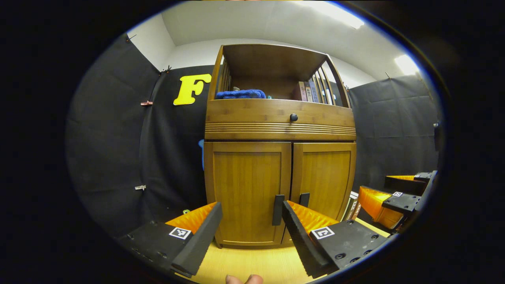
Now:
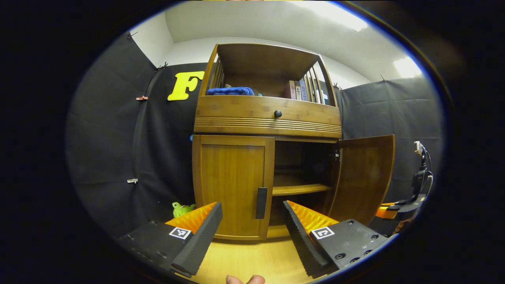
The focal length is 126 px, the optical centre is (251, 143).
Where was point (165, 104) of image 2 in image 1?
[171, 109]
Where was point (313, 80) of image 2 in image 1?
[323, 80]
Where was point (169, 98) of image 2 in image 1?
[174, 102]
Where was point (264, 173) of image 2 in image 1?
[281, 180]
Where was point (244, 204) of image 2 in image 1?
[259, 211]
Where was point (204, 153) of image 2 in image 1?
[216, 161]
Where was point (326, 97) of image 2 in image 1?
[335, 97]
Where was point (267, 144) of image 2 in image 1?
[283, 150]
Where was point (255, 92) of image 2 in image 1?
[266, 95]
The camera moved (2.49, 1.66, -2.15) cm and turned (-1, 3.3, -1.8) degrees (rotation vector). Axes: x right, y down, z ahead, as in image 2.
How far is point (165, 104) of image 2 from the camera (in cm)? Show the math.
Match in image 1: (171, 109)
Lens distortion: too large to triangulate
Estimated depth ≈ 78.0 cm
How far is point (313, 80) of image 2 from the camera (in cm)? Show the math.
Match in image 1: (323, 80)
Lens distortion: too large to triangulate
Estimated depth ≈ 61.5 cm
